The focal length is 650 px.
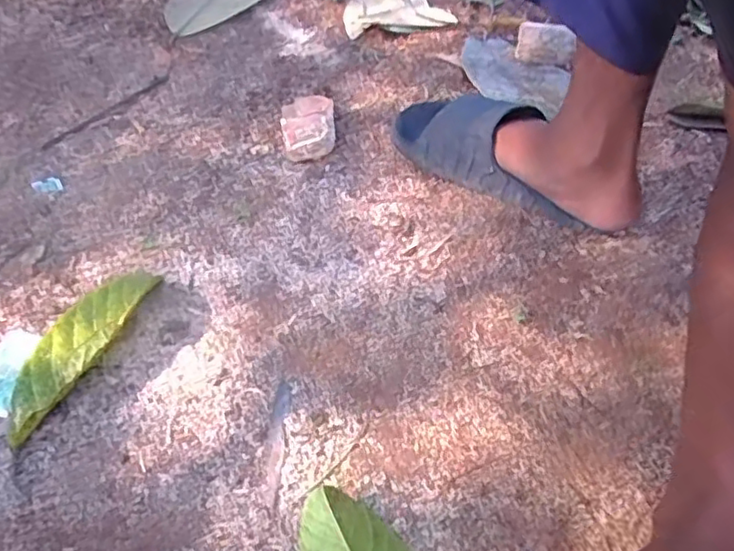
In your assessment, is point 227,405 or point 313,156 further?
point 313,156

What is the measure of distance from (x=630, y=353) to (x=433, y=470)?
20.7 cm

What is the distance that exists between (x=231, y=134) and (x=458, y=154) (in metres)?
0.28

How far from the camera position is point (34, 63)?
2.856 ft

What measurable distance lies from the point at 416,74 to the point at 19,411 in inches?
24.06

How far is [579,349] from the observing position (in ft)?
1.85

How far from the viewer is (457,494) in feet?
1.59

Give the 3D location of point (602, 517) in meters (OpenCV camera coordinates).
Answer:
(0.171, 0.175, 0.471)

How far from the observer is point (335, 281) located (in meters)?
0.62

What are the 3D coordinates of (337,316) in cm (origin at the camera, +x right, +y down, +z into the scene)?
(-2.7, 3.7, 59.2)

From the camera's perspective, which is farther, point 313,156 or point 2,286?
point 313,156

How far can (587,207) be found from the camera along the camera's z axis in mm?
613

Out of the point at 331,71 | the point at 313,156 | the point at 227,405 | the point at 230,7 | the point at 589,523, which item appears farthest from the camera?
the point at 230,7

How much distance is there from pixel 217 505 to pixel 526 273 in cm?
34.5

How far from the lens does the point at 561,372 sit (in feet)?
1.81

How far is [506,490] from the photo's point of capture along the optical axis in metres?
0.48

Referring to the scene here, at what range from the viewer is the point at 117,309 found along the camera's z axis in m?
0.60

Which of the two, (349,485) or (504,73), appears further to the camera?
(504,73)

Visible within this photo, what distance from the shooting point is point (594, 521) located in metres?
0.47

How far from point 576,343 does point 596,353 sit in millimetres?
19

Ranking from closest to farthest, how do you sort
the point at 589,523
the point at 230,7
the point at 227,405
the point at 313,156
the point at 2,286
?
the point at 589,523 < the point at 227,405 < the point at 2,286 < the point at 313,156 < the point at 230,7

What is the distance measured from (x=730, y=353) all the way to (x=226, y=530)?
1.150 feet

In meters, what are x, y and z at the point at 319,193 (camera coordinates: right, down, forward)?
(-0.051, -0.089, 0.701)
